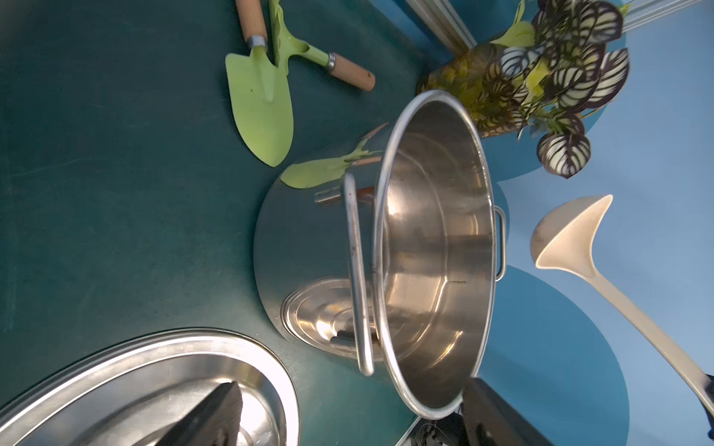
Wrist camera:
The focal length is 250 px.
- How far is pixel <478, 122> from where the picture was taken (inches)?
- Approximately 17.7in.
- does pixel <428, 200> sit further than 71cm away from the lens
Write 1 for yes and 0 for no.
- 0
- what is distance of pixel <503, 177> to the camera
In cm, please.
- It's about 66.3cm away.
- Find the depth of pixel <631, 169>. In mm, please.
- It's 516mm away.
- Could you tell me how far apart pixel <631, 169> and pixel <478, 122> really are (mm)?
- Close to 362mm.
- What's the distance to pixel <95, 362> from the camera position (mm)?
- I'd say 175mm.
